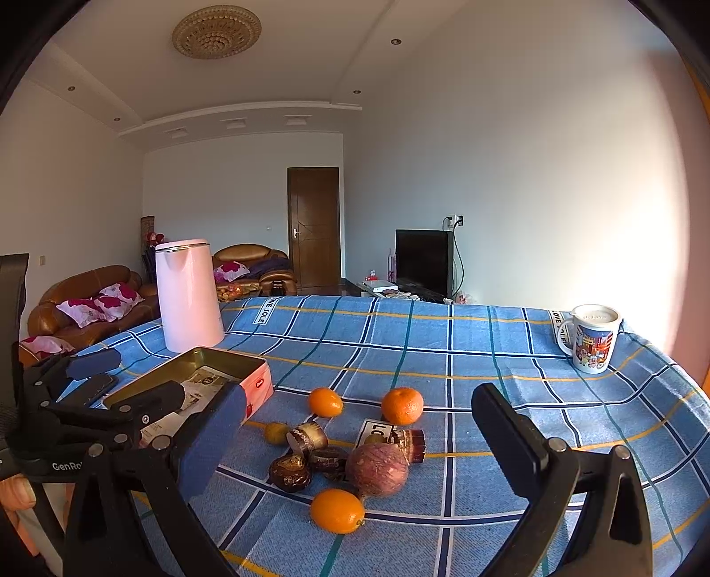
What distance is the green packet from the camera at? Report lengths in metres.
Green packet not visible.
For this photo, is the spot at (548, 239) or the spot at (230, 204) closer to the camera?
spot at (548, 239)
Tell me the distance between the spot at (490, 459) and the purple passion fruit located at (377, 468). Report lengths in metres.
0.121
